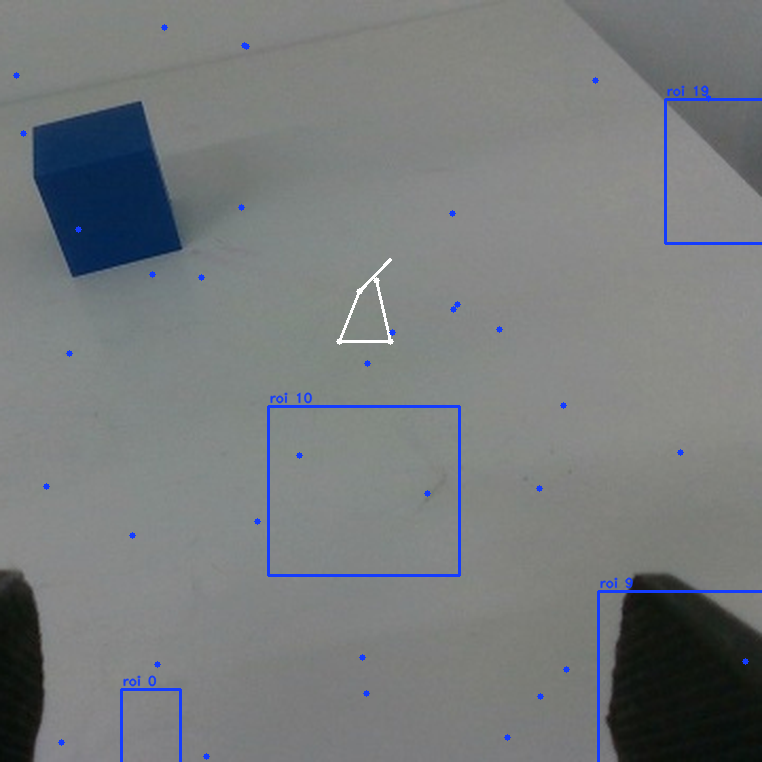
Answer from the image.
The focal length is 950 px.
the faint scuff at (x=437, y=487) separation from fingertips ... 18 cm
